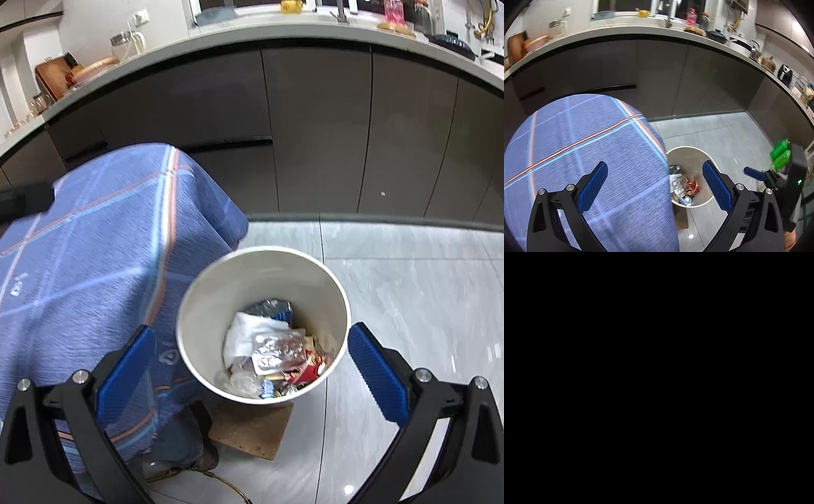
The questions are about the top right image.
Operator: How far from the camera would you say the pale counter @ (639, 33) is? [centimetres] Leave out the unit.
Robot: 50.2
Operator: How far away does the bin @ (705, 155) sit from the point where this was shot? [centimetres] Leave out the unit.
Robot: 36.2
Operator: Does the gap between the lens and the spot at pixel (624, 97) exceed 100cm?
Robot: no
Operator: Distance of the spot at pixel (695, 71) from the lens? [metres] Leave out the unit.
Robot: 0.803
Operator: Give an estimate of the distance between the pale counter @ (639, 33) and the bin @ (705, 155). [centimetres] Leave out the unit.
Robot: 69.4
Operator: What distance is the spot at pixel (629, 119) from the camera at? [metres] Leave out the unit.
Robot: 0.290
